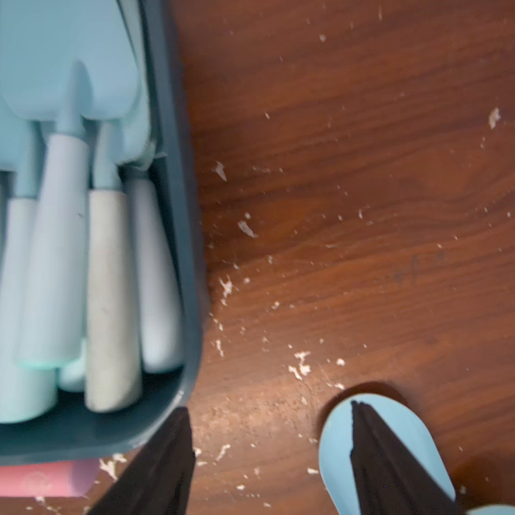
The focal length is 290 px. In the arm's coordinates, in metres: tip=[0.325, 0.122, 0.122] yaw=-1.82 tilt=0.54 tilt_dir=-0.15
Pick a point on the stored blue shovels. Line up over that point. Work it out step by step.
Stored blue shovels: pixel (51, 249)
Where the gripper would land: (269, 351)
Gap right in the image ≈ -0.106 m
Gap up in the image ≈ 0.058 m
Image right, in the arm's axes = (cos(yaw), sin(yaw)) = (cos(-1.82), sin(-1.82)) = (-0.247, -0.969)
Image up, in the arm's axes = (-sin(yaw), cos(yaw)) = (0.969, -0.247)
Move = gap right × image right + gap up × image up = -0.106 × (-0.247, -0.969) + 0.058 × (0.969, -0.247) = (0.082, 0.088) m
Target = tip + move = (0.325, 0.122) + (0.082, 0.088) = (0.407, 0.210) m
Distance to move = √(0.082² + 0.088²) = 0.120 m
Lined up already (within 0.02 m)? 0.120 ≥ 0.02, so no
